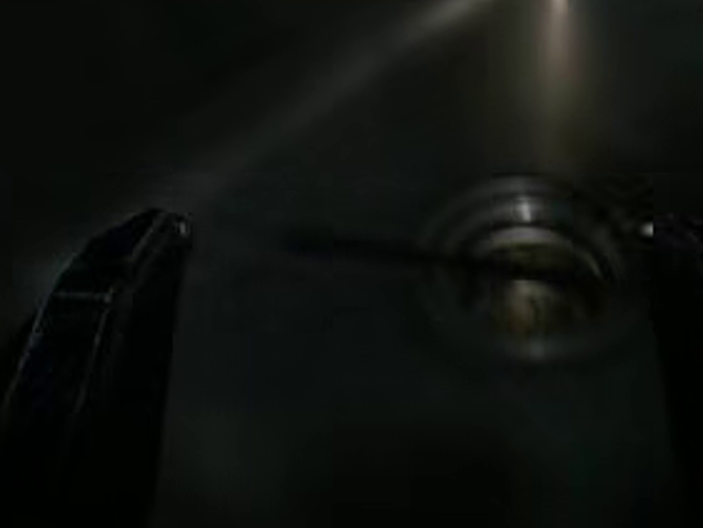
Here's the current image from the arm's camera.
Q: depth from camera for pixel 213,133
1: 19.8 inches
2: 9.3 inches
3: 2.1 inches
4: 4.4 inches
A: 1
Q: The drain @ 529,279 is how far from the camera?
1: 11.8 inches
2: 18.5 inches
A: 2
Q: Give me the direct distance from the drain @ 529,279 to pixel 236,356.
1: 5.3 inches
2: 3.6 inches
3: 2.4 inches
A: 1
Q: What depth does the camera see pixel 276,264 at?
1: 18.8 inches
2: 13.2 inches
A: 1
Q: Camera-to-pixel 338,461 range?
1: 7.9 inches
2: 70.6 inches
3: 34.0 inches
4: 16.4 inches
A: 4
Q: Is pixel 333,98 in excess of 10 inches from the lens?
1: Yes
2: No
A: 1
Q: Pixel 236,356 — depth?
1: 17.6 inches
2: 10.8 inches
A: 1
